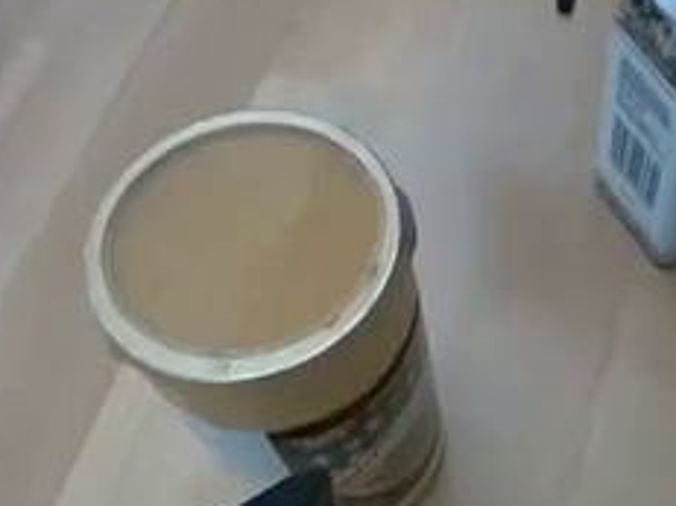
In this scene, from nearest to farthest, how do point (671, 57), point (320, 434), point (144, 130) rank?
1. point (320, 434)
2. point (671, 57)
3. point (144, 130)

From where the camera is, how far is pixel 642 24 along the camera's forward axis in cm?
22.2

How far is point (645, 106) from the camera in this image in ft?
0.778

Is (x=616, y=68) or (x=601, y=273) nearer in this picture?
(x=616, y=68)

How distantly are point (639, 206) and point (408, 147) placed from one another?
8.3 cm

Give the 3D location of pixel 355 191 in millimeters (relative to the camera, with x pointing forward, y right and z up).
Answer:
(181, 4, 11)

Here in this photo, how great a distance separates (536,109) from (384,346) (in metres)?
0.165

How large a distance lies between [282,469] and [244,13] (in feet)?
0.687

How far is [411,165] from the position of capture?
0.316m

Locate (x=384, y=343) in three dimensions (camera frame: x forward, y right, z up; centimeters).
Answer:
(17.9, 0.9, -1.7)

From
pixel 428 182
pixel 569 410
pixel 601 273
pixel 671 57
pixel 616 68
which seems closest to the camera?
pixel 671 57

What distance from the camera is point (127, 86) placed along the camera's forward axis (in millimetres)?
353

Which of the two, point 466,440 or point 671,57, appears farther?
point 466,440

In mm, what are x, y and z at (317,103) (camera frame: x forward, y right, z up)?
(335, -5, 50)

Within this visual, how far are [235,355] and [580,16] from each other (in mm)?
224

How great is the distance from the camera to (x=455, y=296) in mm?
288

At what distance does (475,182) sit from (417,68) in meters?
0.053

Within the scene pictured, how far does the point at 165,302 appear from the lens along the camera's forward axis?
0.176 meters

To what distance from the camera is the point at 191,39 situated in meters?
0.360

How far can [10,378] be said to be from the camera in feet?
0.981

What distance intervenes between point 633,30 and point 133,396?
174 millimetres

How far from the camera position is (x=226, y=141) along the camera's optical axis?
19.2 cm

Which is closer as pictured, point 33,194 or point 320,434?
point 320,434
